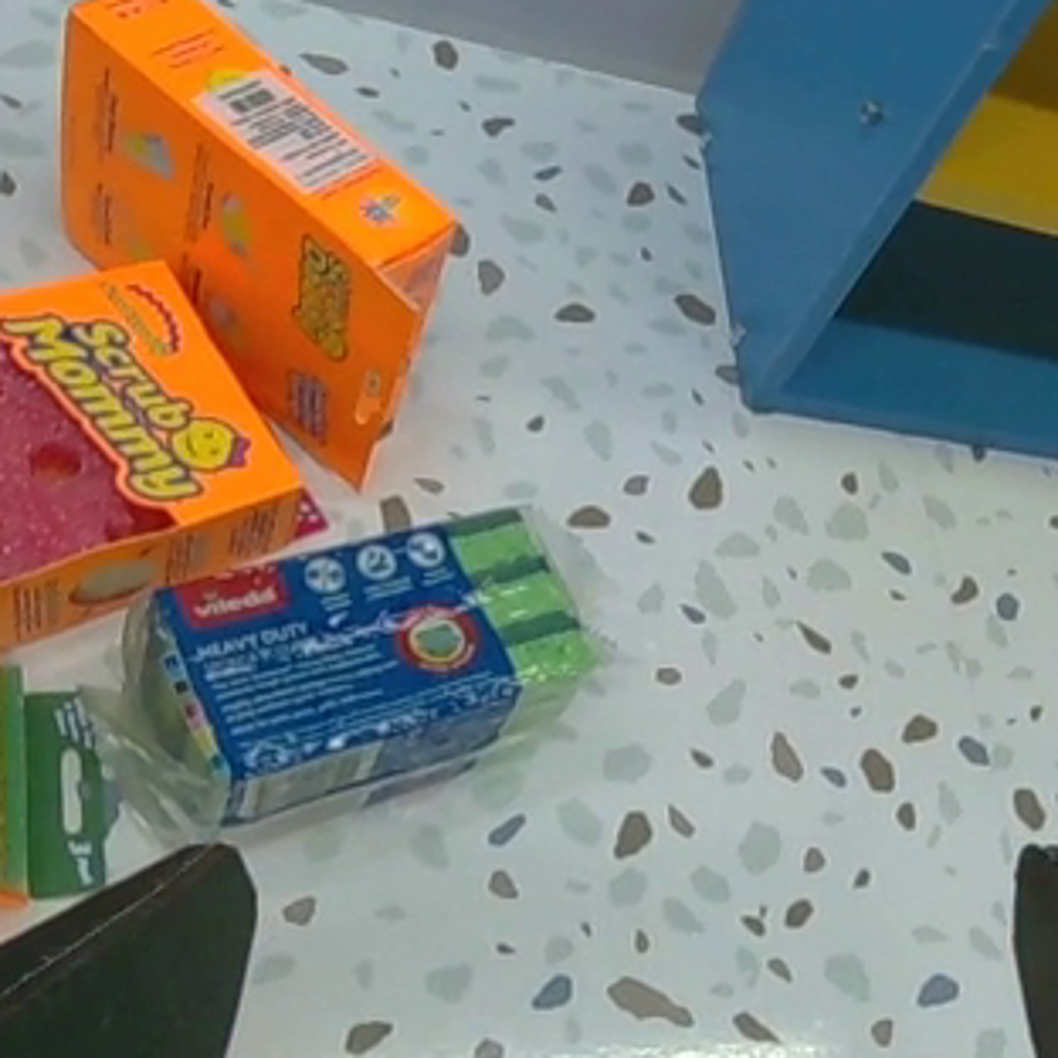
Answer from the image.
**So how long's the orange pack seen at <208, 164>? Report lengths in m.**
about 0.151 metres

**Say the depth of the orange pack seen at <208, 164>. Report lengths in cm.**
about 42.3 centimetres

